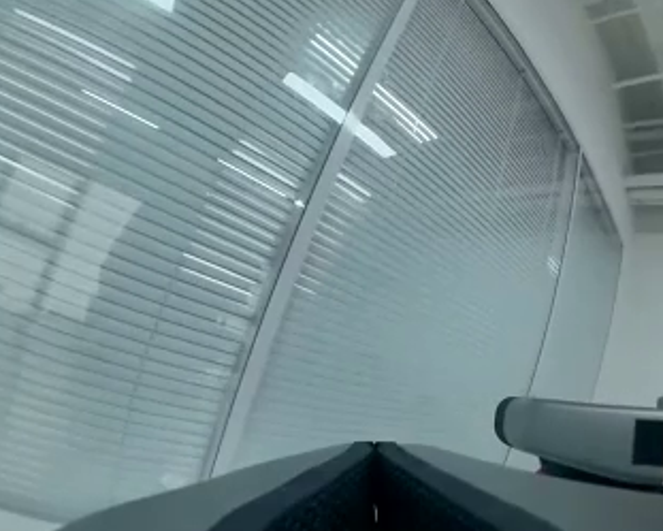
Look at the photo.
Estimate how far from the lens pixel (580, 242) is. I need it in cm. 126.0
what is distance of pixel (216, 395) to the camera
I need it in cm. 53.2
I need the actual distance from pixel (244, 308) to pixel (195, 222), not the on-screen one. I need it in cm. 16.7
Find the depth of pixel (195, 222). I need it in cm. 51.3
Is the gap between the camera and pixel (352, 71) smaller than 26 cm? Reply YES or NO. NO
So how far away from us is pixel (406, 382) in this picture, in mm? 728
